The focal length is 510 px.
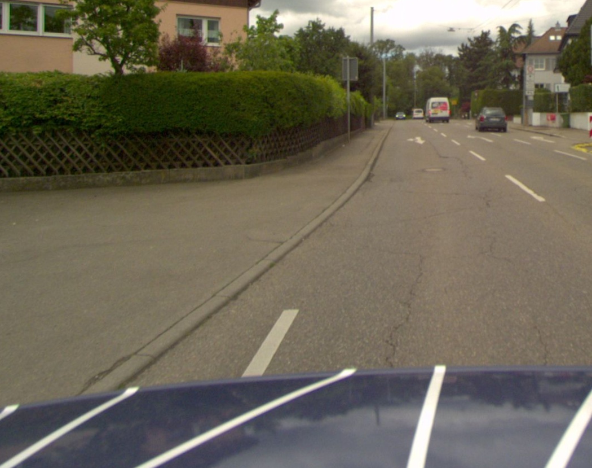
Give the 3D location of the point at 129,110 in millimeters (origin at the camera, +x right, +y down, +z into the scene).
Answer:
(-3030, -2417, 10796)

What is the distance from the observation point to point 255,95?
36.0 feet

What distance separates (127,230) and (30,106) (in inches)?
160

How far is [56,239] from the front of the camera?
27.8ft

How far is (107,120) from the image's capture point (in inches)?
429

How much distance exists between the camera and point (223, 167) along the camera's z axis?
11425mm

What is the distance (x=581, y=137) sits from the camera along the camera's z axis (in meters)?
22.2

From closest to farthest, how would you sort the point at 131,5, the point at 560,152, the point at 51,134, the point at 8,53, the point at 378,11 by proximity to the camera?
the point at 131,5 < the point at 51,134 < the point at 560,152 < the point at 8,53 < the point at 378,11

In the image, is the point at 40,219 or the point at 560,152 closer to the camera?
the point at 40,219

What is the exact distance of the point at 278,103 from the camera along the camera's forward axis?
1142 centimetres

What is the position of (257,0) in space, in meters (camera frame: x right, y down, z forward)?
(-1.73, -10.13, 22.35)

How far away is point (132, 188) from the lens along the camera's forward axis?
11359 mm

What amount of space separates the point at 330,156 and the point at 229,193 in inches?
231

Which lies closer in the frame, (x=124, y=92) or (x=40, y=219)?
(x=40, y=219)

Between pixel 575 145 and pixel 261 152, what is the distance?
14147 millimetres

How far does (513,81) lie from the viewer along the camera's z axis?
57.2m

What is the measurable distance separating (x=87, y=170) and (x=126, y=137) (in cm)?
103

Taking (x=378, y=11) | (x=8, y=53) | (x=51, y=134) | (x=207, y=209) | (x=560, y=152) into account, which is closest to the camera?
(x=207, y=209)

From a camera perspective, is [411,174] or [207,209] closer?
[207,209]

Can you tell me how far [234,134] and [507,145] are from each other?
40.4 feet

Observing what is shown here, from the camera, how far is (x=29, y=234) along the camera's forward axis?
8948 mm

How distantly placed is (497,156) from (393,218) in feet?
29.8

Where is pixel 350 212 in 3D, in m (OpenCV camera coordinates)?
(0.92, -0.33, 8.59)
